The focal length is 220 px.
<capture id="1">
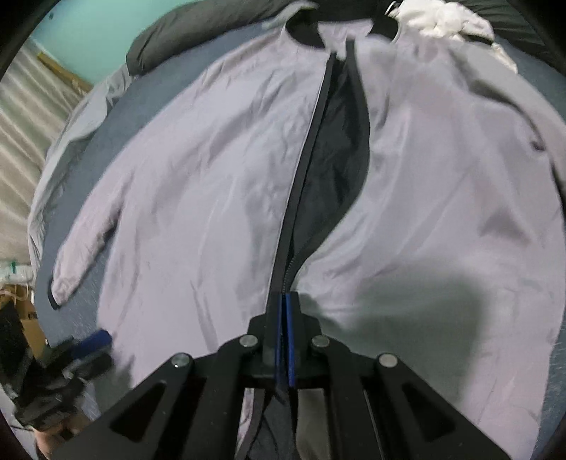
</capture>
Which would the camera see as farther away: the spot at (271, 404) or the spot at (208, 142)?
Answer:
spot at (208, 142)
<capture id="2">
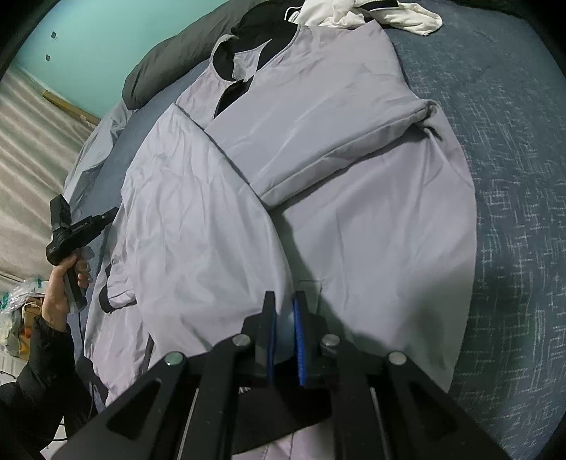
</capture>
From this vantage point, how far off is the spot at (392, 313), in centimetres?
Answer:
9.6
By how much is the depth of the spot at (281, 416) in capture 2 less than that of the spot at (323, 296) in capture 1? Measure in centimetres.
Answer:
3.5
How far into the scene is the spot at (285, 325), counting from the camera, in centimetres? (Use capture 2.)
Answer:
10.3
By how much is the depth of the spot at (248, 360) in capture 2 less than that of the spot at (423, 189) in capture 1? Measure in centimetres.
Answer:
4.9
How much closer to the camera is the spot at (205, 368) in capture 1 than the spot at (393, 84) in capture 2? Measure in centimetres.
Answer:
5.7
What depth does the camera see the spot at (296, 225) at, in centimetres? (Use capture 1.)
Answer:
14.1
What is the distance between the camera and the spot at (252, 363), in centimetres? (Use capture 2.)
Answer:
6.6
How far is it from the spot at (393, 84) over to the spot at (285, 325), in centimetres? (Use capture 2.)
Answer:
19.2
